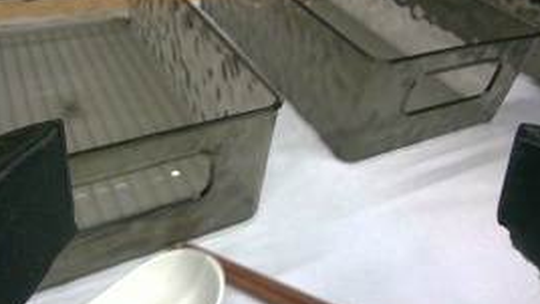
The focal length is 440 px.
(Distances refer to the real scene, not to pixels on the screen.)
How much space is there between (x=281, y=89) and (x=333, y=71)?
7.2 centimetres

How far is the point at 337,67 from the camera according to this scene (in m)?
0.266

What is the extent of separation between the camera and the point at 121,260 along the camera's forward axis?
20.6 centimetres

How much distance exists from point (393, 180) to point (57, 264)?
0.650 feet

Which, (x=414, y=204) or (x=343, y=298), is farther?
(x=414, y=204)

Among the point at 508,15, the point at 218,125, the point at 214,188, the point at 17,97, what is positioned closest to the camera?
the point at 218,125

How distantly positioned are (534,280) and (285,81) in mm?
194

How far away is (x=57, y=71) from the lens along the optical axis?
0.316m

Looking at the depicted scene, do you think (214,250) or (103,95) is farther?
(103,95)

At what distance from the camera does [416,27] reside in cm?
39.5

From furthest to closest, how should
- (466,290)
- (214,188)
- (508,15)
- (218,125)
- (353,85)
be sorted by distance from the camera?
(508,15) → (353,85) → (466,290) → (214,188) → (218,125)

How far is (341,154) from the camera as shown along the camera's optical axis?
0.287 meters

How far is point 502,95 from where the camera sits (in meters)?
0.330

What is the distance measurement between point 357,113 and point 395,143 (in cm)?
5.0

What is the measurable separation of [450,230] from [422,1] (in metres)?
0.217

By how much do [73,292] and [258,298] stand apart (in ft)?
0.274

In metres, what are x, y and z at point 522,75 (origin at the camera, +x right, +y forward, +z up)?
(0.239, 0.422, 0.073)

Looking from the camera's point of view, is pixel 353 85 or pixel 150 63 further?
pixel 150 63

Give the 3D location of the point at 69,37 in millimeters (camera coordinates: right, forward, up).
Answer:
(-170, 355, 97)

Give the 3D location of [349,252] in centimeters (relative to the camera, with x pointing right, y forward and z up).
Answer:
(4.1, 23.7, -5.2)

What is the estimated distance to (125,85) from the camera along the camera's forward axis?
315mm

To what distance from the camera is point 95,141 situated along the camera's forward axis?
26.7 cm

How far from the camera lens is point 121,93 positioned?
307 millimetres
